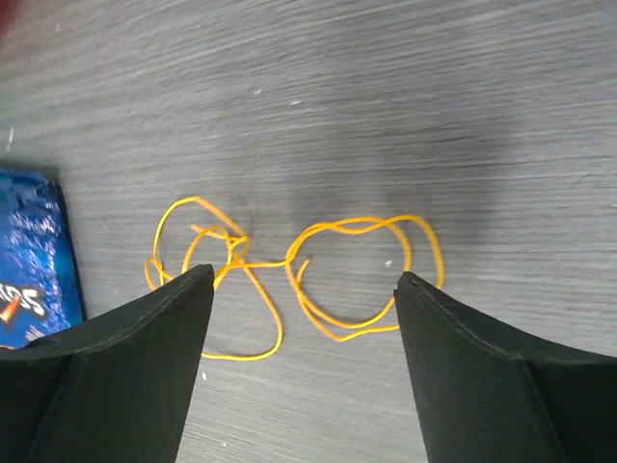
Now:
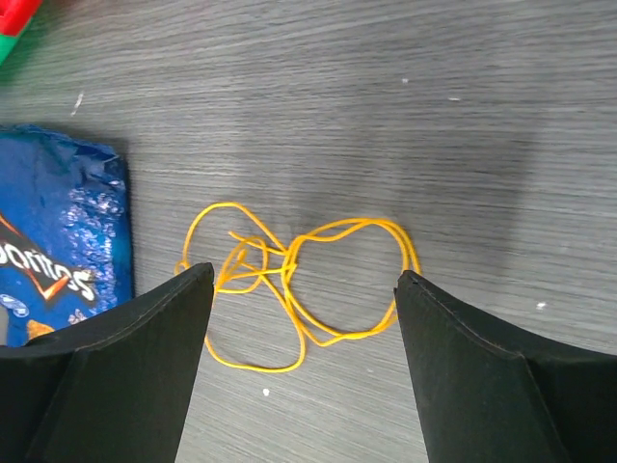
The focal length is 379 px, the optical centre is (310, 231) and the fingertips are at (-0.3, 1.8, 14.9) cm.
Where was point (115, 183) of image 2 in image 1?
[49, 206]
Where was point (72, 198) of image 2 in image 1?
[12, 223]
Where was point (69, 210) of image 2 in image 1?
[11, 235]
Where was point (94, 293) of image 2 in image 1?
[44, 308]
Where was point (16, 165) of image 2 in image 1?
out of view
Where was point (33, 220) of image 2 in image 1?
out of view
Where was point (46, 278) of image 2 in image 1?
[2, 301]
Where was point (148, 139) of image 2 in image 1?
[75, 163]
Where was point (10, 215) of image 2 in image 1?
out of view
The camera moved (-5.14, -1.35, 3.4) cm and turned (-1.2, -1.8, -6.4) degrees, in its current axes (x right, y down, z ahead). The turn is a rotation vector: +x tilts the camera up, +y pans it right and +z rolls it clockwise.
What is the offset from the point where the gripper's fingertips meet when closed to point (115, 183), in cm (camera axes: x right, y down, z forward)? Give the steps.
In image 1: (49, 206)
Lens distortion: small
Corrected for the turn = (49, 206) rotated by (1.2, 1.8, 6.4) degrees = (70, 171)
Parallax in x = 70 - 115 = -45 px
Pixels from centre = 70 - 310 = -240 px
Depth = (focal length * move right - pixels from centre * move ahead) / parallax = (379 * (-5.14) - (-240) * 3.4) / (-45) = (-1948.06 - (-816)) / (-45) = -1132.06 / (-45) = 25.2 cm
Right of the camera = (x - centre x) * depth / focal length = (115 - 310) * 25.2 / 379 = -13.0 cm
Down from the camera = (y - centre y) * depth / focal length = (183 - 231) * 25.2 / 379 = -3.2 cm
Offset = (right, down, depth) - fingertips = (-13.0, -3.2, 25.2) - (-0.3, 1.8, 14.9) = (-12.7, -5.0, 10.3) cm
Between the fingers? no
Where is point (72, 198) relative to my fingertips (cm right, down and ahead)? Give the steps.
In image 1: (12, 223)
Lens distortion: small
Corrected for the turn = (12, 223) rotated by (1.2, 1.8, 6.4) degrees = (33, 184)
Parallax in x = 33 - 72 = -39 px
Pixels from centre = 33 - 310 = -277 px
Depth = (focal length * move right - pixels from centre * move ahead) / parallax = (379 * (-5.14) - (-277) * 3.4) / (-39) = (-1948.06 - (-941.8)) / (-39) = -1006.26 / (-39) = 25.8 cm
Right of the camera = (x - centre x) * depth / focal length = (72 - 310) * 25.8 / 379 = -16.2 cm
Down from the camera = (y - centre y) * depth / focal length = (198 - 231) * 25.8 / 379 = -2.2 cm
Offset = (right, down, depth) - fingertips = (-16.2, -2.2, 25.8) - (-0.3, 1.8, 14.9) = (-15.9, -4.0, 10.9) cm
Between the fingers? no
